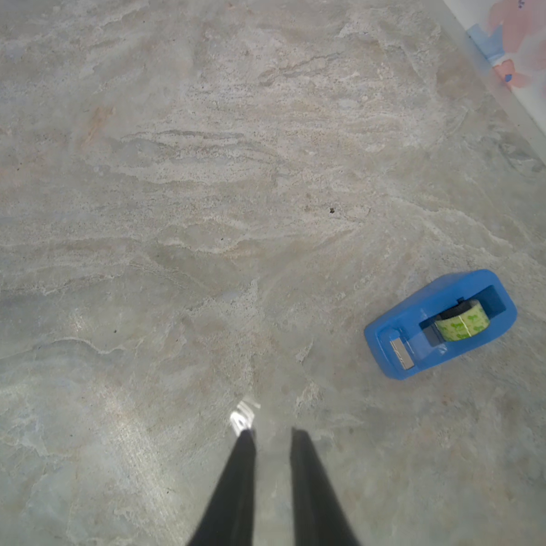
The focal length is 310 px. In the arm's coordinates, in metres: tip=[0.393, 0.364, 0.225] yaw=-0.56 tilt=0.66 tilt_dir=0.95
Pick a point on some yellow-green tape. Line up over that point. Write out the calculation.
Yellow-green tape: at (462, 324)
Going straight down, the gripper lands at: (268, 372)
Offset right in the image ≈ 0.158 m
Offset up in the image ≈ 0.042 m
Image right, in the arm's axes = (cos(yaw), sin(yaw)) = (cos(-0.56), sin(-0.56)) = (0.847, -0.531)
Image up, in the arm's axes = (-sin(yaw), cos(yaw)) = (0.531, 0.847)
Move = offset right × image right + offset up × image up = 0.158 × (0.847, -0.531) + 0.042 × (0.531, 0.847) = (0.156, -0.048) m
Target = tip + move = (0.393, 0.364) + (0.156, -0.048) = (0.549, 0.316) m
Distance to move = √(0.156² + (-0.048)²) = 0.163 m
Lined up already (within 0.02 m)? 0.163 ≥ 0.02, so no
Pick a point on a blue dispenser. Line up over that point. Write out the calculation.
Blue dispenser: at (410, 317)
Going straight down, the gripper lands at: (268, 372)
Offset right in the image ≈ 0.125 m
Offset up in the image ≈ 0.049 m
Image right, in the arm's axes = (cos(yaw), sin(yaw)) = (cos(-0.56), sin(-0.56)) = (0.847, -0.531)
Image up, in the arm's axes = (-sin(yaw), cos(yaw)) = (0.531, 0.847)
Move = offset right × image right + offset up × image up = 0.125 × (0.847, -0.531) + 0.049 × (0.531, 0.847) = (0.132, -0.025) m
Target = tip + move = (0.393, 0.364) + (0.132, -0.025) = (0.525, 0.339) m
Distance to move = √(0.132² + (-0.025)²) = 0.134 m
Lined up already (within 0.02 m)? 0.134 ≥ 0.02, so no
